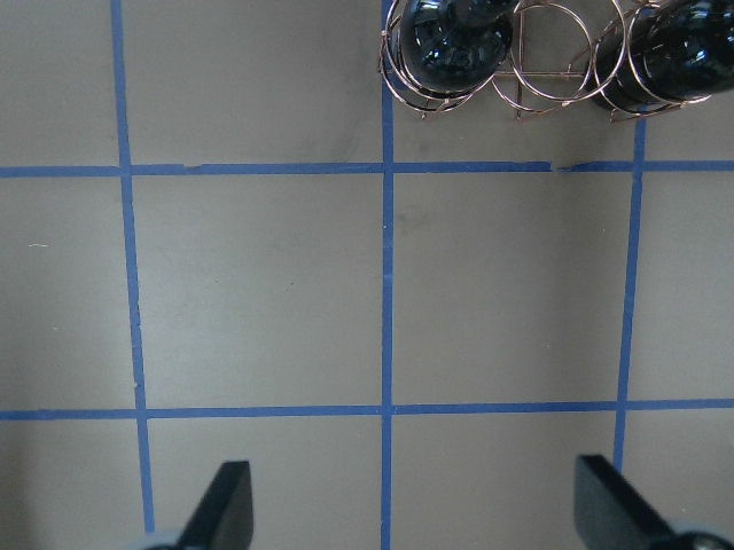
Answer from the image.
distance from camera to the point at (576, 334) = 527 mm
distance camera to the point at (630, 445) = 547 mm
the point at (239, 335) camera range = 520 mm
